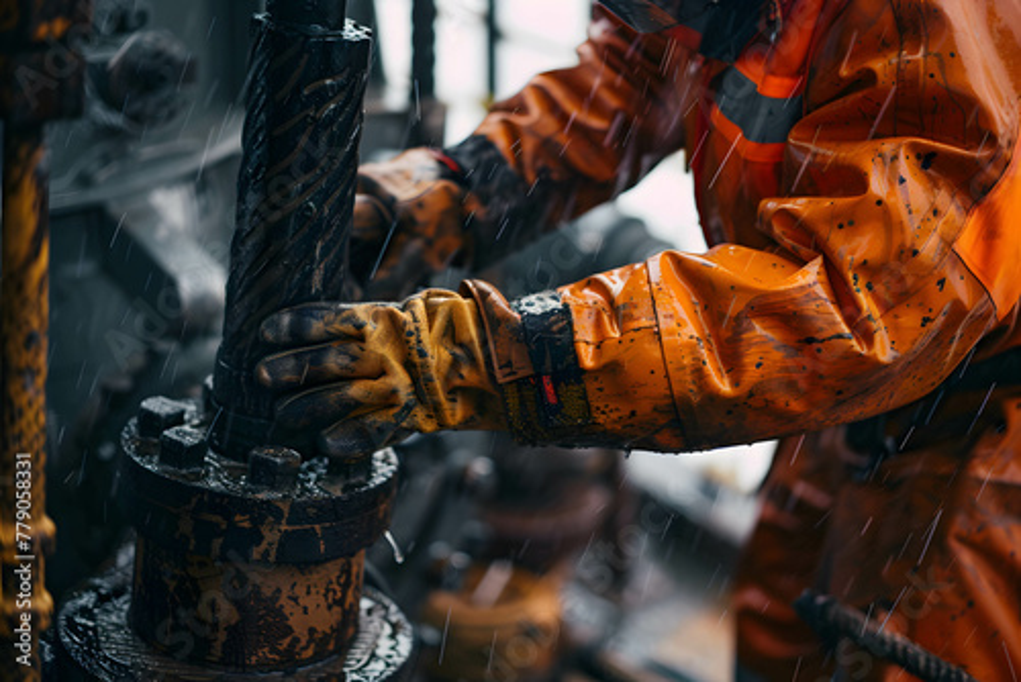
Prompt: For the log: distance between the metal flange at pixel (244, 544) and the yellow work glove at pixel (380, 370) in cm?
Response: approximately 17 centimeters

Prompt: Distance, the spot at pixel (143, 580) to the spot at pixel (409, 350) in cm?
Response: approximately 29 centimeters

Prompt: Which is closest to the camera between the spot at pixel (54, 84) and the spot at pixel (143, 580)?
Response: the spot at pixel (54, 84)

Prompt: please estimate depth for the yellow work glove at pixel (380, 370)
I need it in cm.
Response: approximately 129 centimeters

